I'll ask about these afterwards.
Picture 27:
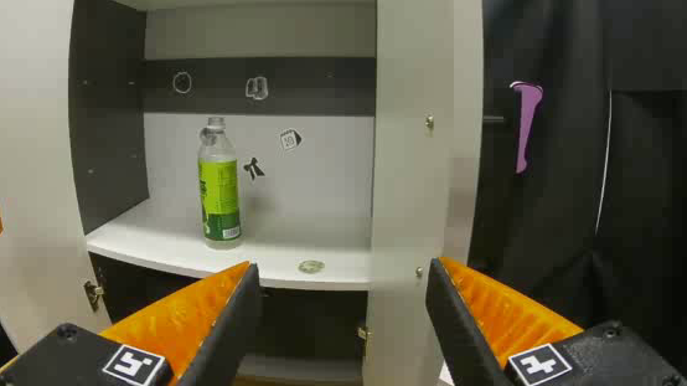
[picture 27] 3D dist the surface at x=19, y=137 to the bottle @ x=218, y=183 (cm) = 30.1
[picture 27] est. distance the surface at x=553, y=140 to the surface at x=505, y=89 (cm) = 22.0
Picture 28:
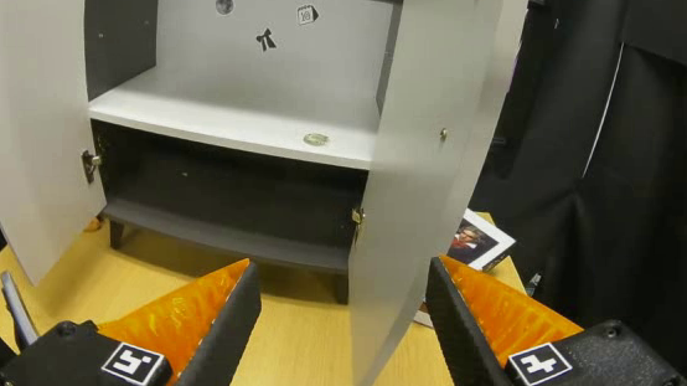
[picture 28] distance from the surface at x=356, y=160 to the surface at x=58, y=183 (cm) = 41.3
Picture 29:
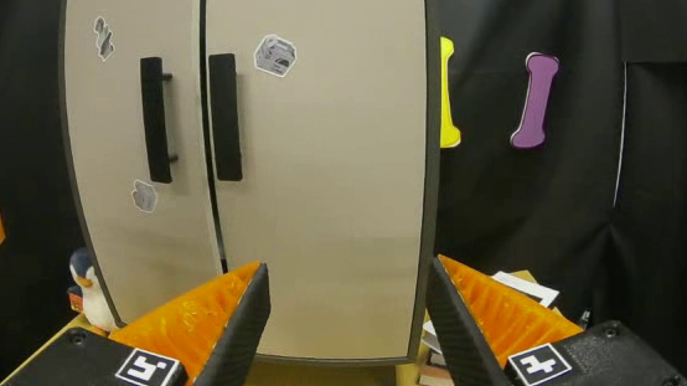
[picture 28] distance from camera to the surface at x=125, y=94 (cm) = 49.7
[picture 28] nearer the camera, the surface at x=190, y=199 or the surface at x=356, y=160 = surface at x=356, y=160
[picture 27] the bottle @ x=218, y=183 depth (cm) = 51.9
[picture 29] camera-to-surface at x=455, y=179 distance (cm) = 93.0
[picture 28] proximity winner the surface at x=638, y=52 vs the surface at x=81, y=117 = surface at x=81, y=117
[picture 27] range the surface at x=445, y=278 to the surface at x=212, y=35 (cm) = 63.8
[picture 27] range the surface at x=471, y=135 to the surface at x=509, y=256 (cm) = 99.0
